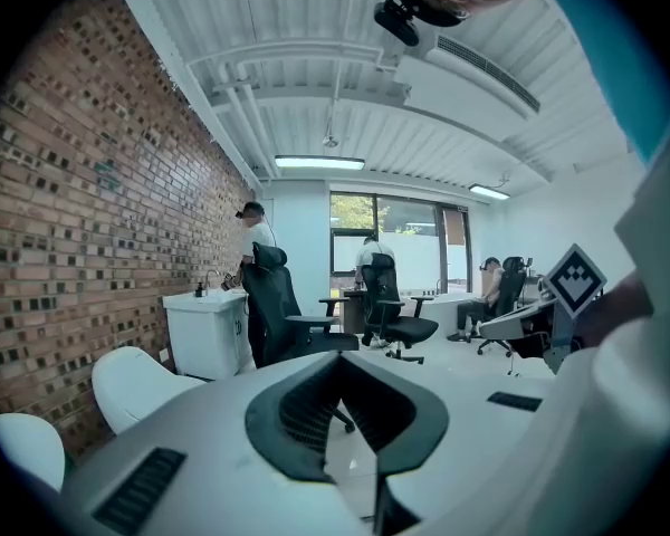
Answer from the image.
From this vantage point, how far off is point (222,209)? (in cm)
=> 178.9 cm
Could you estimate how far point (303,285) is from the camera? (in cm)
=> 294.8 cm
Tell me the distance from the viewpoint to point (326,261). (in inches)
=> 118.1 in
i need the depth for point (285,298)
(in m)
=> 1.183 m
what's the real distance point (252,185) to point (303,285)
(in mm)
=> 1964 mm
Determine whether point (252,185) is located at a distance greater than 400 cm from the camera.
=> no
